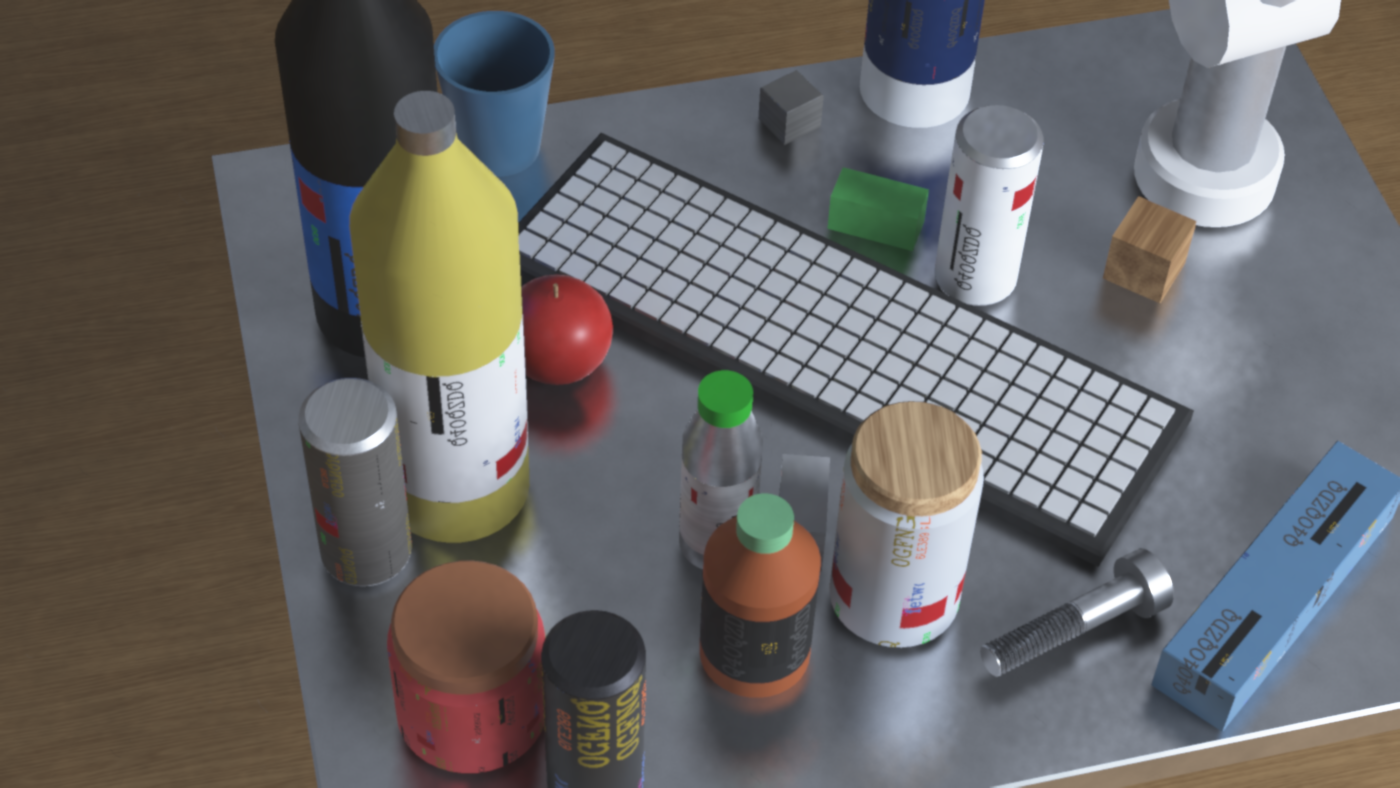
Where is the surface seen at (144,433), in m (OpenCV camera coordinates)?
(-0.512, 0.036, 2.257)

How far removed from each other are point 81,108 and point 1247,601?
60.35 inches

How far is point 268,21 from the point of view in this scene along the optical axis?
2.603m

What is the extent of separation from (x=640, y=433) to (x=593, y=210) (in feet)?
0.574

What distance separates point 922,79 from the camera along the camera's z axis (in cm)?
162.6

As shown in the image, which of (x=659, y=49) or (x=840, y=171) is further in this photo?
(x=659, y=49)

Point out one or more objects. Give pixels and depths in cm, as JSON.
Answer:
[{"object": "block", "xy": [790, 107], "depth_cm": 162.7}, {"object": "keyboard", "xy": [851, 339], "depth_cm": 152.1}]

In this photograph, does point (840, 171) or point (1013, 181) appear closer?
point (1013, 181)

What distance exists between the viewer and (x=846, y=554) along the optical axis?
4.449 feet

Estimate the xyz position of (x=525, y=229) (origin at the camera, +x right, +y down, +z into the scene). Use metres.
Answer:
(-0.112, -0.106, 1.575)

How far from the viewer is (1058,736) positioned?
1.366 m

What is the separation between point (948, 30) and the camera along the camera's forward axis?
1.594 m

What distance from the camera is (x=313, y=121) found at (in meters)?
1.368

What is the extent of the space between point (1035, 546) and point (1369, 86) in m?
1.315

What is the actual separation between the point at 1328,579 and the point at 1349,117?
4.169 feet

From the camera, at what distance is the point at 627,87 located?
255.6 cm

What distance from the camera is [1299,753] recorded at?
2.077 m

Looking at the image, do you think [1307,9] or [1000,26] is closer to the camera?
[1307,9]
